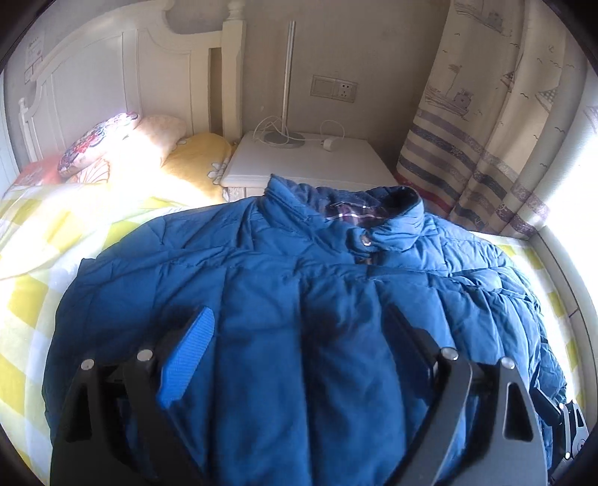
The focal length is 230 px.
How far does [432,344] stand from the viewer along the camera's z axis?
7.5cm

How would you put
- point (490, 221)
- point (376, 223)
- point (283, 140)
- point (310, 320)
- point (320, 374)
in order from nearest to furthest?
point (320, 374) → point (310, 320) → point (376, 223) → point (490, 221) → point (283, 140)

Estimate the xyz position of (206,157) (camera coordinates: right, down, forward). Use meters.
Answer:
(-0.296, -0.284, 0.662)

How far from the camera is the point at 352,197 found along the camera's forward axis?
0.282m

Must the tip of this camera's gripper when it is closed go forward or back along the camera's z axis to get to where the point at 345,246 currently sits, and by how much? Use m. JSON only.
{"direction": "forward", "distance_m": 0.084}

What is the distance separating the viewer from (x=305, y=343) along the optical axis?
121 millimetres

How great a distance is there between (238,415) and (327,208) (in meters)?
0.216

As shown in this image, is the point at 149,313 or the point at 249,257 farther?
the point at 249,257

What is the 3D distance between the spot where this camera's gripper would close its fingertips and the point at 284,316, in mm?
10

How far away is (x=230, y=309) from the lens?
127 mm

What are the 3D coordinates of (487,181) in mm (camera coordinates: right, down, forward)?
(499, -171, 440)

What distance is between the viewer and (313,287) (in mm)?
147

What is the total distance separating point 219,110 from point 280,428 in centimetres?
94.7

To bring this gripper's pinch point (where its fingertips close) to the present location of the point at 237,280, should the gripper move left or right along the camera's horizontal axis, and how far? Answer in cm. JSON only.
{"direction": "left", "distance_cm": 3.9}

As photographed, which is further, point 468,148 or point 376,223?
point 468,148

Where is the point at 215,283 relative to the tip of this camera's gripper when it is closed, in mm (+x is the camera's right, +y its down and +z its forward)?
(-52, -12, 7)

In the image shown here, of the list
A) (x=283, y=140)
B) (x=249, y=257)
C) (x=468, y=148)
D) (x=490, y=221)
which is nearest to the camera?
(x=249, y=257)

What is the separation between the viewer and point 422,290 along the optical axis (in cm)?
14.9

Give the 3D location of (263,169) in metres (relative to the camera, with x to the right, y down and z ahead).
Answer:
(-0.099, -0.219, 0.627)

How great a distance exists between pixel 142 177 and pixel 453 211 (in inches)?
36.70

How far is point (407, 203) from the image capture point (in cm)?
25.3

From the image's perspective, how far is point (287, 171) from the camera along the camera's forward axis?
0.632 meters

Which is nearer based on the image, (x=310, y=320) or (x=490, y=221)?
(x=310, y=320)

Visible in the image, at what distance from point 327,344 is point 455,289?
116mm

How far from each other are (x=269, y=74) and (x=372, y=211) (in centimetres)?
75.7

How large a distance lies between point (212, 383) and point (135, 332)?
0.188ft

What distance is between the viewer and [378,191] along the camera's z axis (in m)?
0.296
